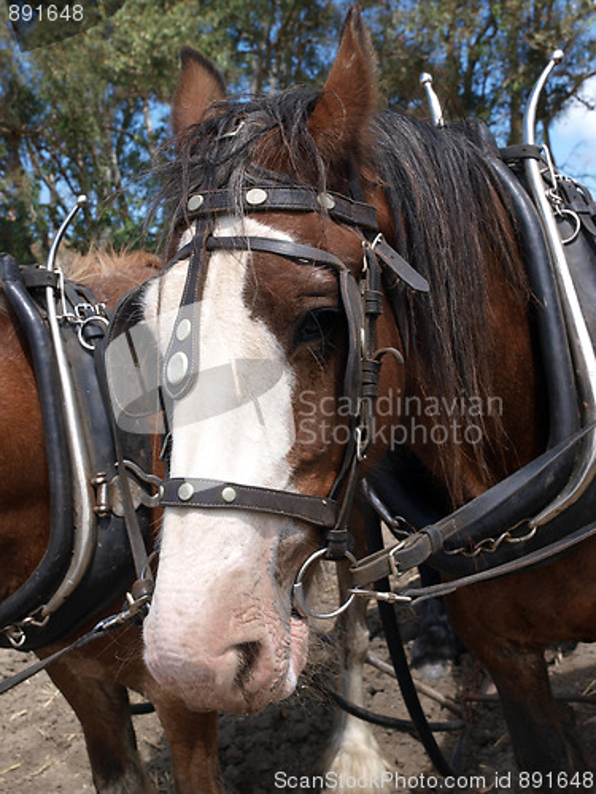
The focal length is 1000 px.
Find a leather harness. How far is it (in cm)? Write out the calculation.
Pixel: (356, 334)
Endpoints: (286, 515), (296, 188)
Size in the image = sqrt((296 - 286)^2 + (515 - 188)^2) = 327 px
Real size ≈ 37.8 cm
Distance = focal length * real size / size in the image = 1000 * 37.8 / 327 = 115.6 cm
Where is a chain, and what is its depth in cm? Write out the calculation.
Pixel: (495, 542)
Endpoints: (445, 553), (536, 528)
Size in the image = sqrt((536 - 445)^2 + (553 - 528)^2) = 94 px
Real size ≈ 12.3 cm
Distance = focal length * real size / size in the image = 1000 * 12.3 / 94 = 130.9 cm
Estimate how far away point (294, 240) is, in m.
1.140
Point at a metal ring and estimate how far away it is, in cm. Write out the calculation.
Pixel: (299, 591)
Endpoints: (312, 616), (325, 548)
Size in the image = sqrt((325 - 312)^2 + (616 - 548)^2) = 69 px
Real size ≈ 7.8 cm
Distance = focal length * real size / size in the image = 1000 * 7.8 / 69 = 113.0 cm
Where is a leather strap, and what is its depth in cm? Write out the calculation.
Pixel: (285, 204)
Endpoints: (189, 197), (375, 210)
Size in the image = sqrt((375 - 189)^2 + (210 - 197)^2) = 186 px
Real size ≈ 21.8 cm
Distance = focal length * real size / size in the image = 1000 * 21.8 / 186 = 117.2 cm
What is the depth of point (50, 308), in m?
1.437
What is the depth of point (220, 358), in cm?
107.4
